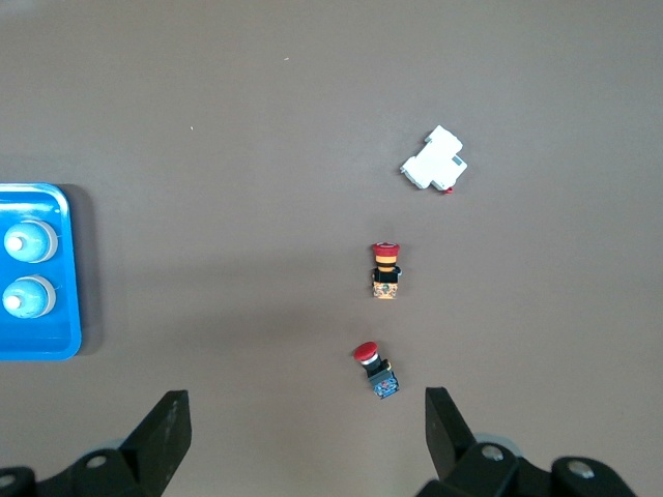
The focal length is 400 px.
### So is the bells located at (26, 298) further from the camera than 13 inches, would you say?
Yes.

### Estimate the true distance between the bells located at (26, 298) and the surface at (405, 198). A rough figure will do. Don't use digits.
Twenty-two inches.

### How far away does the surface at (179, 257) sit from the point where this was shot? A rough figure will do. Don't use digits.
Twenty-four inches.

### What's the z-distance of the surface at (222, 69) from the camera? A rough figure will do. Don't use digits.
Twenty-two inches.

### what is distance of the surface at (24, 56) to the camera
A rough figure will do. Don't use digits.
Twenty-two inches.

